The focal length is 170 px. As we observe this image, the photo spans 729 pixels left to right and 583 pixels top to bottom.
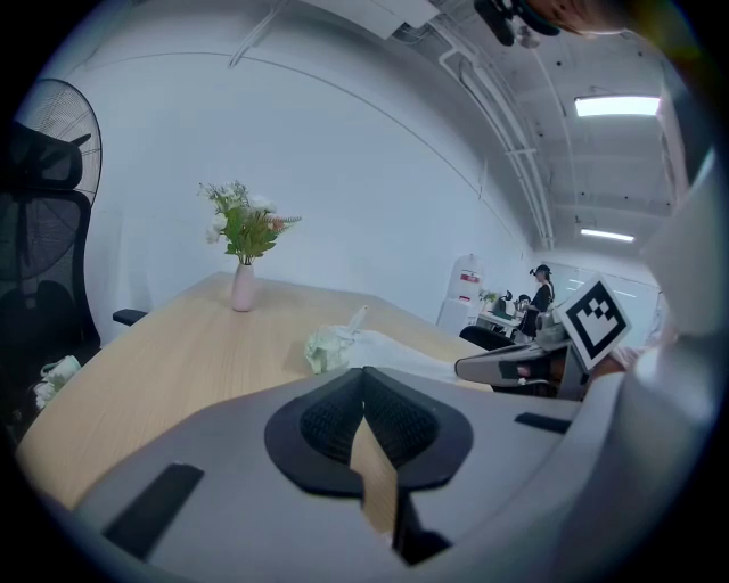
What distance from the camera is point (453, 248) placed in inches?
62.65

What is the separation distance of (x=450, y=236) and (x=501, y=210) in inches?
59.71

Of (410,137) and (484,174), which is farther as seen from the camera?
(484,174)

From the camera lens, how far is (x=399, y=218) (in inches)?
47.44

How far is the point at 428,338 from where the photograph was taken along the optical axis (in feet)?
1.885

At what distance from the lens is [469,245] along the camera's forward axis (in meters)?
1.732

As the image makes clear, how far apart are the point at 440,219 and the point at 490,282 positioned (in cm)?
150.1

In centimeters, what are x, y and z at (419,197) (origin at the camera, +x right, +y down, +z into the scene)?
(45.7, -73.5, 126.2)

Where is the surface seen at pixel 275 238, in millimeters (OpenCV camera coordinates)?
(-248, -140, 443)

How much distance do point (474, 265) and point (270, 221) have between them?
1721 millimetres

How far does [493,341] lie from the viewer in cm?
78.8

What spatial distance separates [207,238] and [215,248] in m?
0.599

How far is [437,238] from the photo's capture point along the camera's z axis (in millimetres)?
1450

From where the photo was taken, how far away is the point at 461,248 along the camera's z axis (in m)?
1.662

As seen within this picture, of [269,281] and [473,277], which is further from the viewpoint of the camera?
[473,277]

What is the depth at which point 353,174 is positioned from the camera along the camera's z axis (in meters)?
0.978

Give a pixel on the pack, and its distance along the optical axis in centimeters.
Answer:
[324,349], 25.2 centimeters

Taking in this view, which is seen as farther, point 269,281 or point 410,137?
point 410,137
